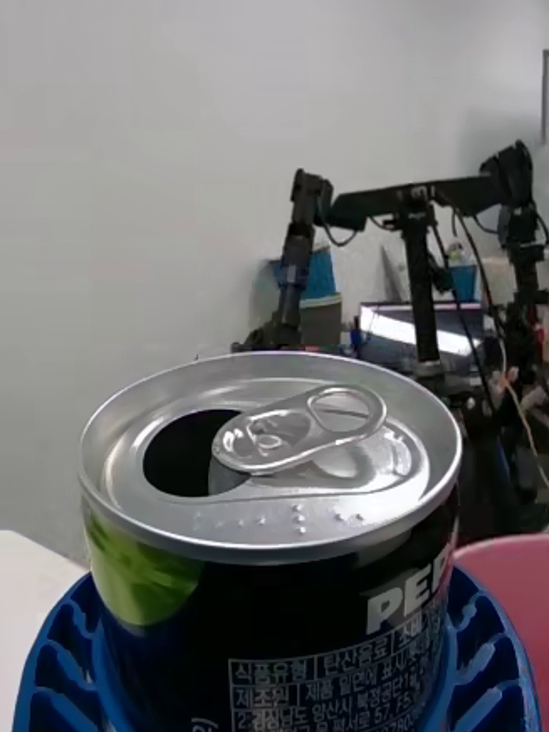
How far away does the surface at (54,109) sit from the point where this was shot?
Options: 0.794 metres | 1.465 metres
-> 1.465 metres
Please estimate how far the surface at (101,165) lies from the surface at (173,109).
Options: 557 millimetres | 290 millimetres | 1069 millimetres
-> 290 millimetres
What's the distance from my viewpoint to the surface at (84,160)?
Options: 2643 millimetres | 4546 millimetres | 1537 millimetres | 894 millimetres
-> 1537 millimetres
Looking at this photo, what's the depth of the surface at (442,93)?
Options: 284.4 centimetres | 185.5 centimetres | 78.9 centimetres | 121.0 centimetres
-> 284.4 centimetres
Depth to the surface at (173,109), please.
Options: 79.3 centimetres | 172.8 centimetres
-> 172.8 centimetres
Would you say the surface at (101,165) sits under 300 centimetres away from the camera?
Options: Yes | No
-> Yes
